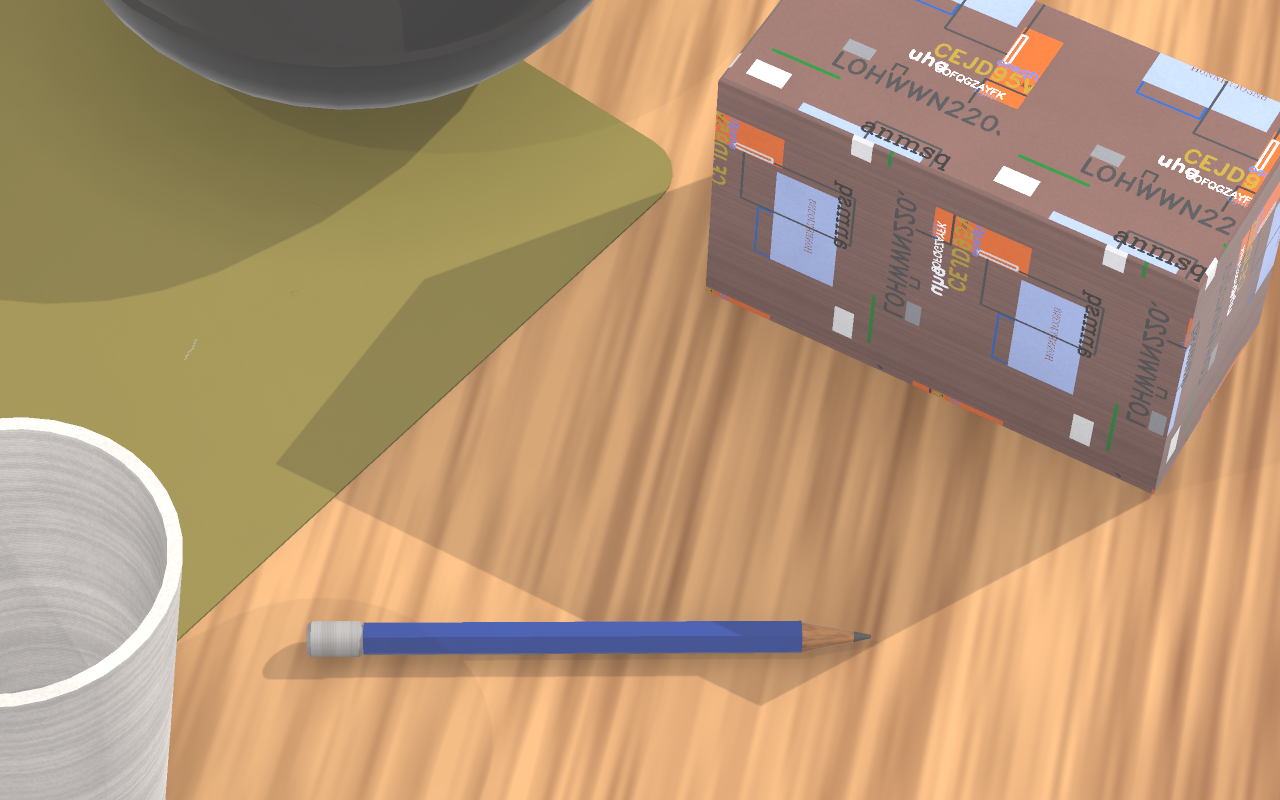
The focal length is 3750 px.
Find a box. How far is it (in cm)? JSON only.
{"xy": [1000, 213], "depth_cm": 82.5}
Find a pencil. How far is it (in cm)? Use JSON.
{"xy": [570, 637], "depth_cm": 83.0}
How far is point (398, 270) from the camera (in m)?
0.903
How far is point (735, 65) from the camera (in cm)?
84.5
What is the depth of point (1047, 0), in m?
0.965
